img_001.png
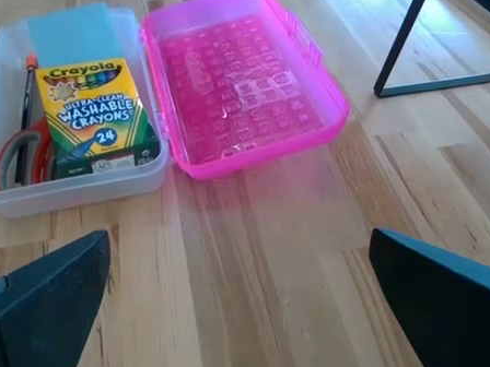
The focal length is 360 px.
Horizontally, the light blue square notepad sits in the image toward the left.
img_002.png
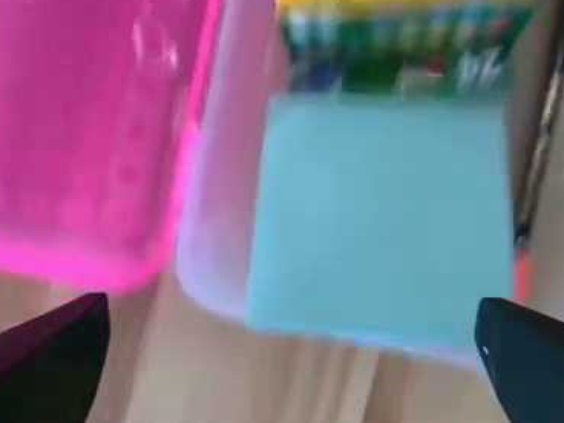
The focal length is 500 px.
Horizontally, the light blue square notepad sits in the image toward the right.
